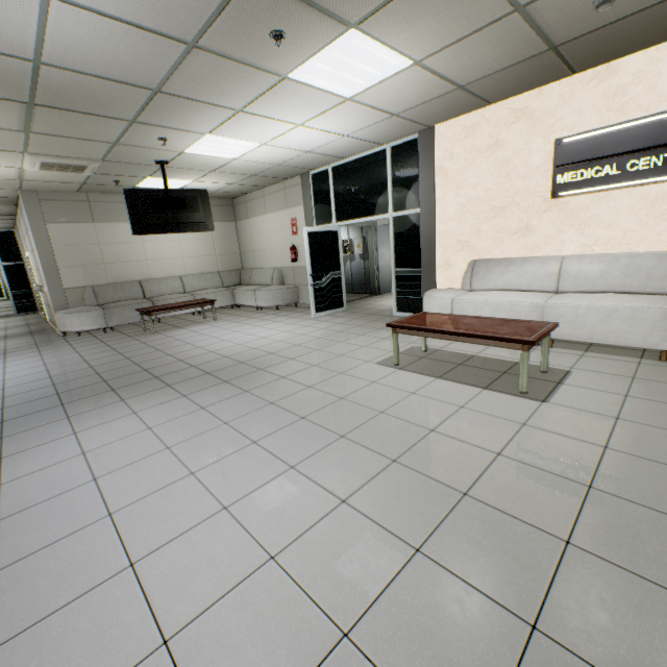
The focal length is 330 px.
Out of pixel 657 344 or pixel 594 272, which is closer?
pixel 657 344

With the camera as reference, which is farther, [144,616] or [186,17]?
[186,17]

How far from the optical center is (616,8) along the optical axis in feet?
9.66

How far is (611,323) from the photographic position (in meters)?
3.72

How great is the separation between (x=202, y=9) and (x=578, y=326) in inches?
188

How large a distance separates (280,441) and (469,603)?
1643mm

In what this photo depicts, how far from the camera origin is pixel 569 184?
4395mm

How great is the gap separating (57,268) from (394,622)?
383 inches

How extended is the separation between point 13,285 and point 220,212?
964 cm

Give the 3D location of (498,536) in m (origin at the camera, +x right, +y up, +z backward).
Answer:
(0.82, -1.00, -1.65)

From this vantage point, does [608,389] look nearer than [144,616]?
No

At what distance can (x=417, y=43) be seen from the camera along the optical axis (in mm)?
3195

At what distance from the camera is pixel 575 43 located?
11.3 ft

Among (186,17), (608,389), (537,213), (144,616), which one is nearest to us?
(144,616)

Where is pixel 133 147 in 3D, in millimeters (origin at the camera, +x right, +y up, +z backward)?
(-3170, 2955, -5297)

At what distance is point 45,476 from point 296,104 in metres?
4.69

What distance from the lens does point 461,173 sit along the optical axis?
5.39 metres

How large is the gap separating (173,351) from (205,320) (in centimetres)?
290

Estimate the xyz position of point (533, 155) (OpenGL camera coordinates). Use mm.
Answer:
(2784, 2479, -4652)

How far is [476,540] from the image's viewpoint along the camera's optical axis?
1635mm

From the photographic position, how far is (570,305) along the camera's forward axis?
13.0ft

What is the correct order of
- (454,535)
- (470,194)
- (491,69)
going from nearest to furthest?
(454,535) < (491,69) < (470,194)

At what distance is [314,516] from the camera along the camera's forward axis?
1872 millimetres
